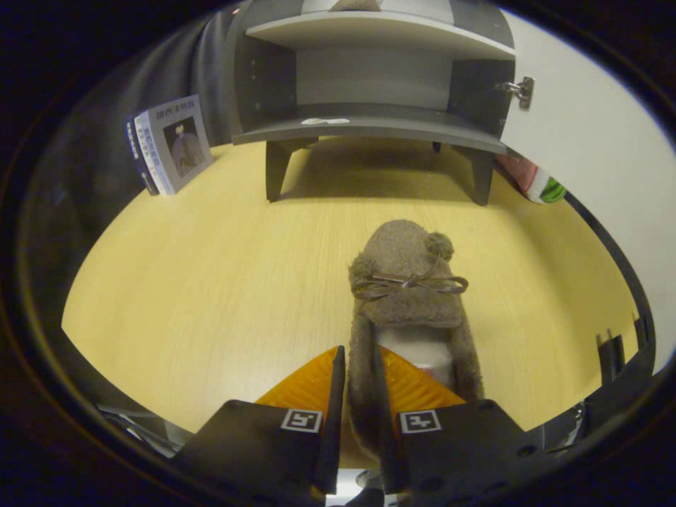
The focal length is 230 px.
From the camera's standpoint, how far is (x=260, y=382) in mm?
147

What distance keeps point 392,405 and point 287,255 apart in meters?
0.200

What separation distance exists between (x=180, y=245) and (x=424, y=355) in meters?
0.328

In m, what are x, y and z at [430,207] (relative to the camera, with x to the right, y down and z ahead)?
(0.132, -0.078, 0.310)

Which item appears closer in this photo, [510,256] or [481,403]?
[481,403]

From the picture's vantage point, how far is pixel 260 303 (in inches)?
8.00

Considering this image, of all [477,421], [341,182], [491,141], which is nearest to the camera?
[477,421]

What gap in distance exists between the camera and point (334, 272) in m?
0.227

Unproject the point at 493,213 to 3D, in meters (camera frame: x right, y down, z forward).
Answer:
(0.243, -0.076, 0.301)

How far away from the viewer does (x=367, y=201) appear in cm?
31.9

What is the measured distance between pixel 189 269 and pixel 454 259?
31.0cm

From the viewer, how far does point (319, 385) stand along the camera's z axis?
0.096 metres

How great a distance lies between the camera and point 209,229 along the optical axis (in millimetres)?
290

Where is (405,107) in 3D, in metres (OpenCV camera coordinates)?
(0.129, -0.364, 0.385)

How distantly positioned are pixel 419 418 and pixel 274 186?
33.4 cm

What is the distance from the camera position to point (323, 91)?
40.4 cm

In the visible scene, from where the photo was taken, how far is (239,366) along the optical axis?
156mm

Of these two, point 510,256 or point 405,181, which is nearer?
point 510,256

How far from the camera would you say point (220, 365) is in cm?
15.6

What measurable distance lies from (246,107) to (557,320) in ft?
1.492

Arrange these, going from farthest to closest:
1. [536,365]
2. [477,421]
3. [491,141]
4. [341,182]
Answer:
[341,182]
[491,141]
[536,365]
[477,421]

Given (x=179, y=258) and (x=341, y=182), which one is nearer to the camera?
(x=179, y=258)

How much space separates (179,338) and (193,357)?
0.099 ft
